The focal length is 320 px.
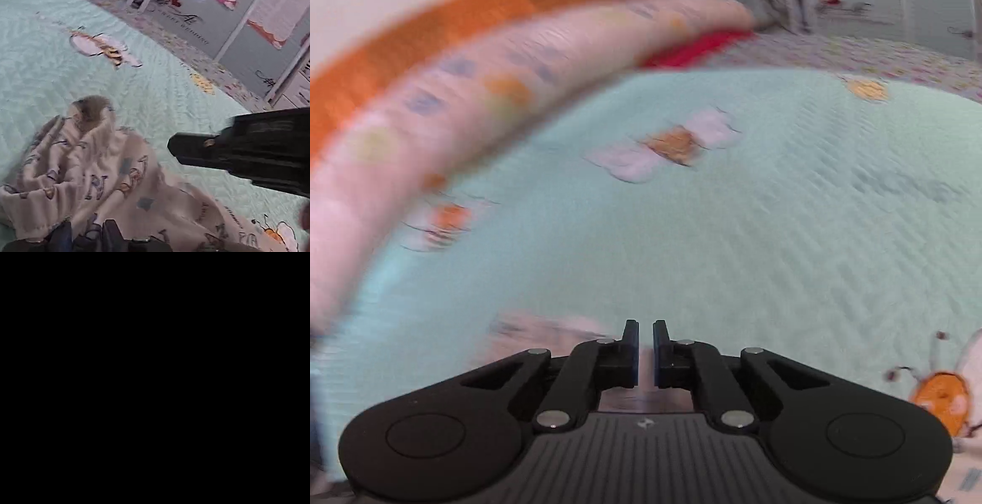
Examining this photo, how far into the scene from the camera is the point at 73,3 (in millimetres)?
653

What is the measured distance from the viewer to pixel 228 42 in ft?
7.860

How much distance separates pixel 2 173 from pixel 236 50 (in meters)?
2.460

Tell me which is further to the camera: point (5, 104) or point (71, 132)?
point (5, 104)

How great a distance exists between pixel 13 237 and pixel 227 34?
2.456 m

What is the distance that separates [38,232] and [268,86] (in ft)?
8.645

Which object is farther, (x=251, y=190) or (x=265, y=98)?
(x=265, y=98)

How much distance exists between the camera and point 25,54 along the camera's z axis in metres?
0.299

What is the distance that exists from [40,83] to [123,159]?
5.52 inches

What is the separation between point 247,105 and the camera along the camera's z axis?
1048 mm

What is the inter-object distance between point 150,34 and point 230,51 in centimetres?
157.0

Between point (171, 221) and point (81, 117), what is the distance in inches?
3.20

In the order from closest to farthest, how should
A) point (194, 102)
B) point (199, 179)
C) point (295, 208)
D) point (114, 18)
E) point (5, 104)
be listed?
1. point (5, 104)
2. point (199, 179)
3. point (295, 208)
4. point (194, 102)
5. point (114, 18)

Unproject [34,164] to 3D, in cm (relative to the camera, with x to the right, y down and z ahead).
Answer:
(-6.0, 1.9, 15.1)

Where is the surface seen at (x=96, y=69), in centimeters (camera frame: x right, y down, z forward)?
(-7.0, -6.9, 38.1)

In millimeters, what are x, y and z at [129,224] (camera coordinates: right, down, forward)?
(-12, 50, 156)

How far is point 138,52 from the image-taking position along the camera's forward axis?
23.15 inches

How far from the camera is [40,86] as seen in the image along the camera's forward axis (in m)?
0.268

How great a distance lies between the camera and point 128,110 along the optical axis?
0.341m

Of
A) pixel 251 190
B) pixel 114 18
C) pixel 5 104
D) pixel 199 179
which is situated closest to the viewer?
pixel 5 104

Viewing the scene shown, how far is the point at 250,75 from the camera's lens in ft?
8.185

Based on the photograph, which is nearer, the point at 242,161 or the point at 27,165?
the point at 27,165

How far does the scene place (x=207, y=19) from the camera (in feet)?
7.649
